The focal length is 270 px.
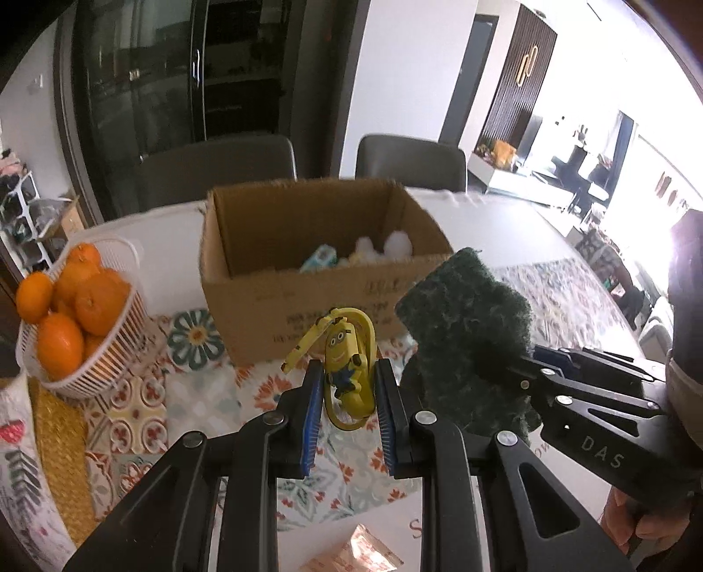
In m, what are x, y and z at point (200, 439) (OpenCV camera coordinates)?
(-0.043, 0.041, 0.063)

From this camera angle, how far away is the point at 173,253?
393 millimetres

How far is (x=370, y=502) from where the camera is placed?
0.224 meters

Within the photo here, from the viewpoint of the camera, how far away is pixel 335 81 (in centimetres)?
106.3

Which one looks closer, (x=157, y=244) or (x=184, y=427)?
(x=184, y=427)

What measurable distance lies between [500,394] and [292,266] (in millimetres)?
325

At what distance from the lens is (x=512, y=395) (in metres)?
0.126

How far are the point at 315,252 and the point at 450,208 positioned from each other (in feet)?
1.439

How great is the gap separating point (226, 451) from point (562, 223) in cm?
390.6

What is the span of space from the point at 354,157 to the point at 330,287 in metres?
1.378

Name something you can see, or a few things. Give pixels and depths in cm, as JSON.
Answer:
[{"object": "yellow minion toy", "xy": [347, 370], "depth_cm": 10.3}, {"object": "open cardboard box", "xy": [263, 291], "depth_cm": 20.5}]

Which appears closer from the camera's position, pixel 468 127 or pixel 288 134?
pixel 288 134

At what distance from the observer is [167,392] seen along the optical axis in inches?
10.11

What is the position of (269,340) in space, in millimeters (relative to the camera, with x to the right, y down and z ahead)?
(-81, 43, 267)

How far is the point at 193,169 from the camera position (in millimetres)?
461

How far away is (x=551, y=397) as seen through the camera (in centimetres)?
8.6

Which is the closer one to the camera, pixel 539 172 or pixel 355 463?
pixel 355 463

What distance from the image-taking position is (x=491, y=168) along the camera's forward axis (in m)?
2.138
